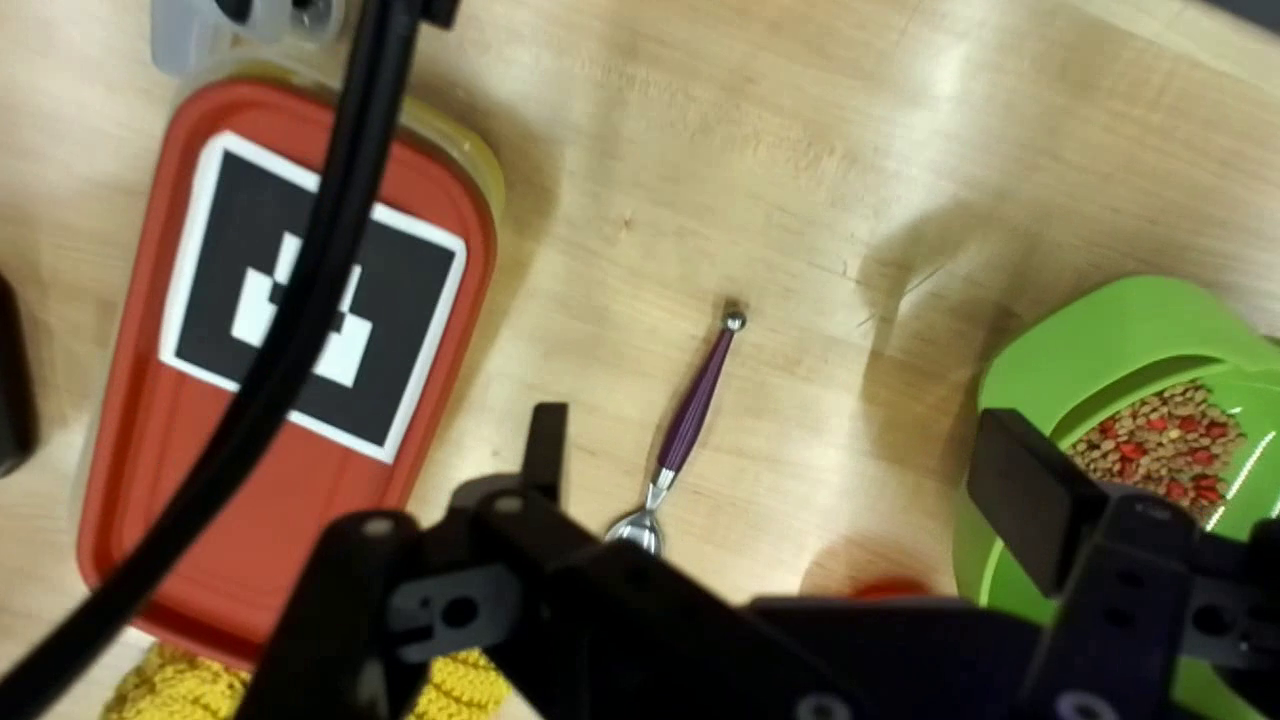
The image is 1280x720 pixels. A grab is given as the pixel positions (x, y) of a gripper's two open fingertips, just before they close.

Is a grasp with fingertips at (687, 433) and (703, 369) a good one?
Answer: No

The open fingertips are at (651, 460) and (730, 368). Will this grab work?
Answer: No

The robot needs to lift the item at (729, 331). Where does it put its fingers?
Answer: [[661, 389], [728, 414]]

